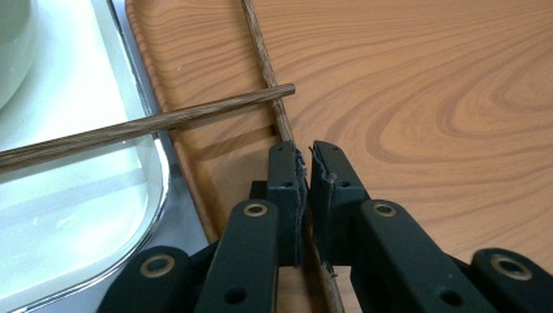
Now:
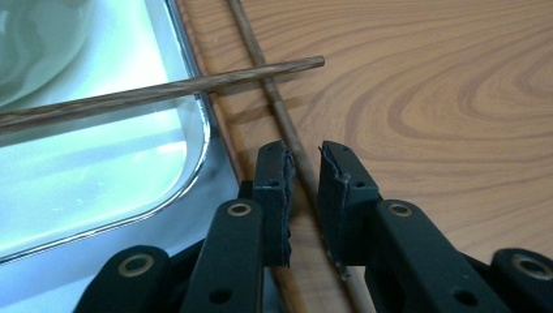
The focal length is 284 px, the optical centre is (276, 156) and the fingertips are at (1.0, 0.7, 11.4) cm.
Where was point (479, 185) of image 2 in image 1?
[464, 209]
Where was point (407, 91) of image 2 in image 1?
[385, 113]
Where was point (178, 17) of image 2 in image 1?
[133, 47]
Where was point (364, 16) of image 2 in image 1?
[336, 36]
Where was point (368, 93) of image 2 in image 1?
[344, 117]
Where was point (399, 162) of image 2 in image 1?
[381, 190]
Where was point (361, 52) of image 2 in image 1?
[335, 74]
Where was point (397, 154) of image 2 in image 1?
[378, 182]
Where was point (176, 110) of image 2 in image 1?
[136, 148]
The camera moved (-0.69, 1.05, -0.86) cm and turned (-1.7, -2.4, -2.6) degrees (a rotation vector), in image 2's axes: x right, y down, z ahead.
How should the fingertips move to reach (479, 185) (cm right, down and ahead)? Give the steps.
In image 1: (464, 209)
Lens distortion: small
With the camera's turn undone = (464, 209) rotated by (1.7, 2.4, 2.6) degrees = (478, 211)
Parallax in y = 211 − 185 = 26 px
Pixels from centre = 211 − 156 = 55 px
Depth = (focal length × move down − pixels from centre × move ahead) ÷ parallax = (284 × 1.05 − 55 × (-0.86)) ÷ 26 = (298.2 − (-47.3)) ÷ 26 = 345.5 ÷ 26 = 13.3 cm
Right of the camera = (x − centre x) × depth ÷ focal length = (479 − 276) × 13.3 ÷ 284 = 9.5 cm
Down from the camera = (y − centre y) × depth ÷ focal length = (185 − 156) × 13.3 ÷ 284 = 1.4 cm
Offset = (right, down, depth) − fingertips = (9.5, 1.4, 13.3) − (1.0, 0.7, 11.4) = (8.5, 0.7, 1.9) cm
If I closed now, would that point be between the fingertips? no
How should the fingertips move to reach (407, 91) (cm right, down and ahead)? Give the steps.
In image 1: (385, 113)
Lens distortion: small
With the camera's turn undone = (385, 113) rotated by (1.7, 2.4, 2.6) degrees = (402, 109)
Parallax in y = 109 − 91 = 18 px
Pixels from centre = 109 − 156 = -47 px
Depth = (focal length × move down − pixels from centre × move ahead) ÷ parallax = (284 × 1.05 − (-47) × (-0.86)) ÷ 18 = (298.2 − 40.42) ÷ 18 = 257.78 ÷ 18 = 14.3 cm
Right of the camera = (x − centre x) × depth ÷ focal length = (407 − 276) × 14.3 ÷ 284 = 6.6 cm
Down from the camera = (y − centre y) × depth ÷ focal length = (91 − 156) × 14.3 ÷ 284 = -3.3 cm
Offset = (right, down, depth) − fingertips = (6.6, -3.3, 14.3) − (1.0, 0.7, 11.4) = (5.6, -4.0, 2.9) cm
If I closed now, would that point be between the fingertips? no
